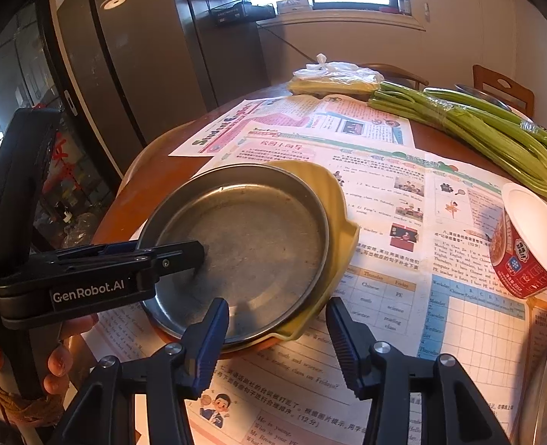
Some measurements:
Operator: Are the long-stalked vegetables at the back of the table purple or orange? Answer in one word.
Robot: Green
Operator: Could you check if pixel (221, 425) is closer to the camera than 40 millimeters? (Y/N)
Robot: N
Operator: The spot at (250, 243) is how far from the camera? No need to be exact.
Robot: 162 millimeters
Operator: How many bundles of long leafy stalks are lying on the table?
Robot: Just one bundle
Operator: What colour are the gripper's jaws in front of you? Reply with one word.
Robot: Black
